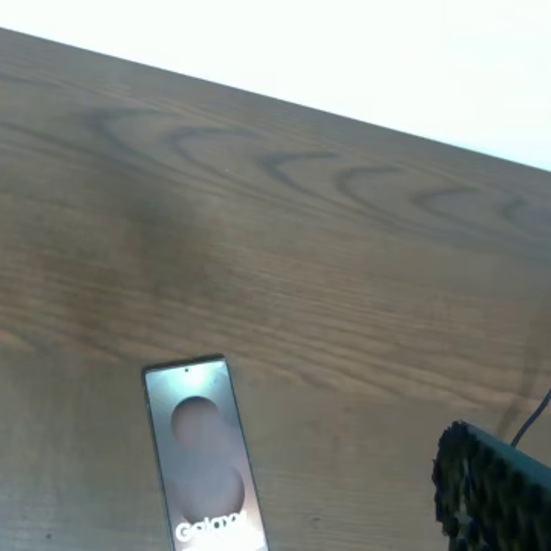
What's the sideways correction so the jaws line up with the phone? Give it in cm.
Left: 1.1 cm.
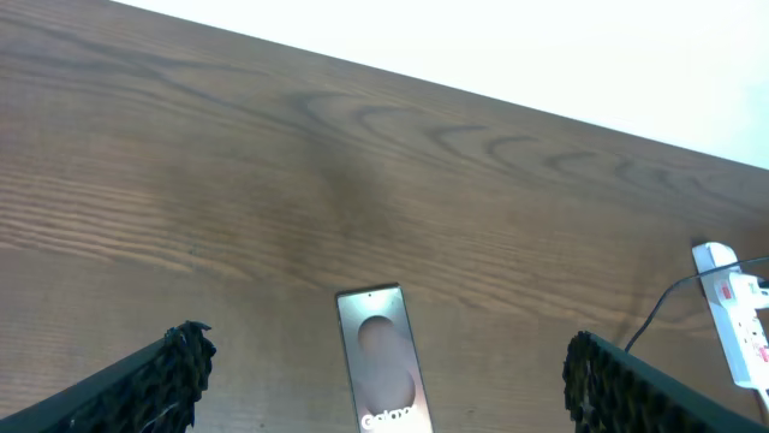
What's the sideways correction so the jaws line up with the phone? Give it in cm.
Left: 1.1 cm.
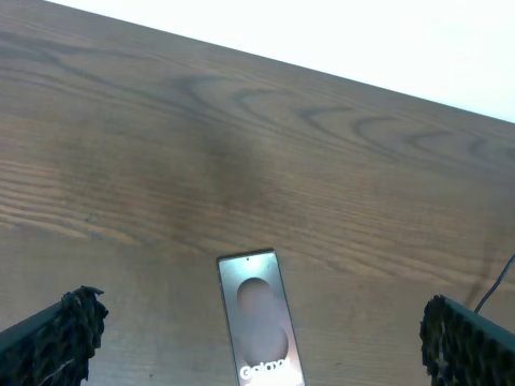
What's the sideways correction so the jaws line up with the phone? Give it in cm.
Left: 1.1 cm.
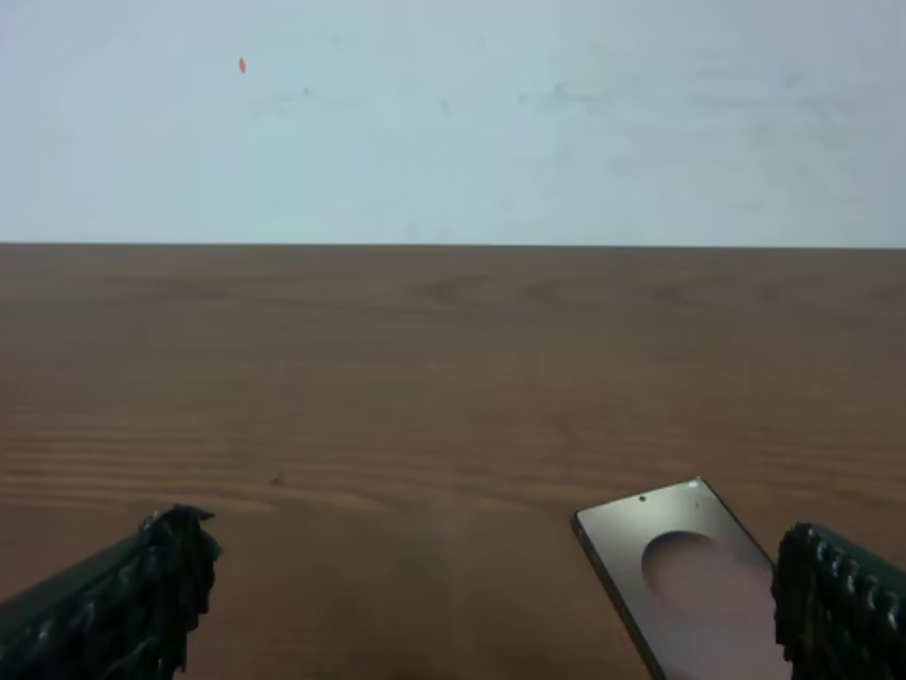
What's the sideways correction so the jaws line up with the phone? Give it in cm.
Right: 8.9 cm.
